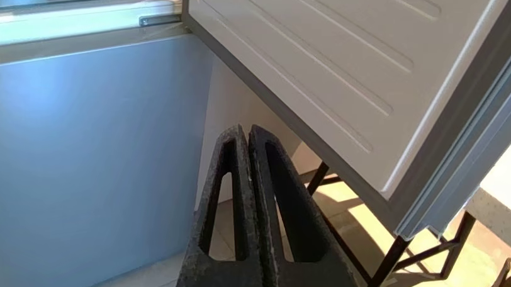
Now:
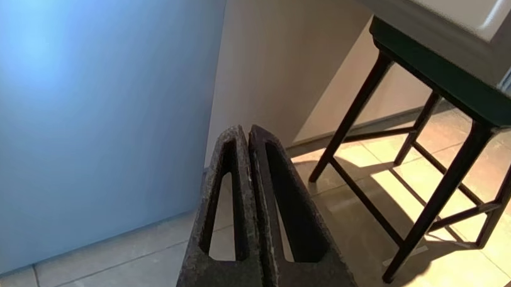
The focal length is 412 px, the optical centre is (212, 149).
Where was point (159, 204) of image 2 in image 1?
[154, 247]
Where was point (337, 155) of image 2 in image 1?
[318, 190]
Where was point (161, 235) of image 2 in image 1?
[156, 273]
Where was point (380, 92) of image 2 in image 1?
hidden
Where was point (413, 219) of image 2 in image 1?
[384, 251]
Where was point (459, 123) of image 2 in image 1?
hidden
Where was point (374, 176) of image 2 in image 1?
[351, 210]
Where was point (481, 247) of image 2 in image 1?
[444, 278]
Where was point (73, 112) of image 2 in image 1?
[79, 184]
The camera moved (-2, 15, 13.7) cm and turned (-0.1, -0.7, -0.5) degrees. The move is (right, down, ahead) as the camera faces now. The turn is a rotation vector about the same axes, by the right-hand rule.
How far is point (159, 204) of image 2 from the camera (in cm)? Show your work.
Match in image 1: (154, 247)
Lens distortion: small
Without the rotation = (154, 247) rotated by (0.1, 0.7, 0.5) degrees = (158, 246)
Shift in y = 246 - 204 = 42 px
Pixels from centre = 246 - 149 = 97 px
Depth = (focal length * move down - pixels from centre * move ahead) / shift = (412 * 15 - 97 * 13.7) / 42 = (6180 - 1328.9) / 42 = 4851.1 / 42 = 115.5 cm
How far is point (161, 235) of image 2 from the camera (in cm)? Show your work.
Match in image 1: (156, 273)
Lens distortion: small
Without the rotation = (156, 273) rotated by (0.1, 0.7, 0.5) degrees = (160, 272)
Shift in y = 272 - 235 = 37 px
Pixels from centre = 272 - 149 = 123 px
Depth = (focal length * move down - pixels from centre * move ahead) / shift = (412 * 15 - 123 * 13.7) / 37 = (6180 - 1685.1) / 37 = 4494.9 / 37 = 121.5 cm
